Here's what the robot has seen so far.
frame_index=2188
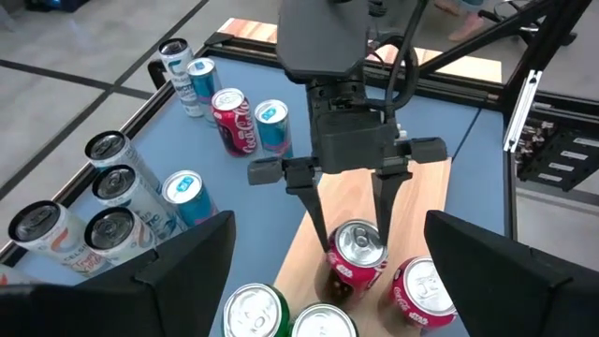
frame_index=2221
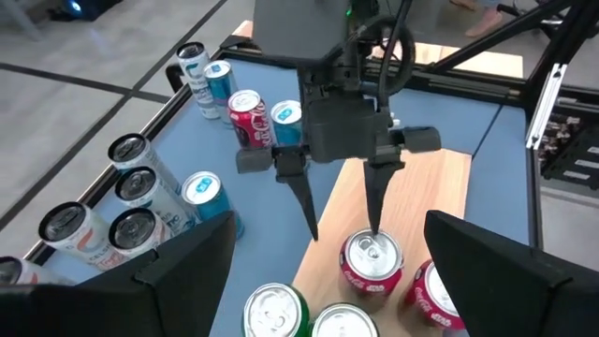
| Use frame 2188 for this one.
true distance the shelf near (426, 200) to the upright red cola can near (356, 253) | 22 centimeters. |
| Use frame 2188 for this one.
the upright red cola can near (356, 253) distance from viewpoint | 29 centimeters. |
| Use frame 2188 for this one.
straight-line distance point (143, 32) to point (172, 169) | 232 centimeters. |
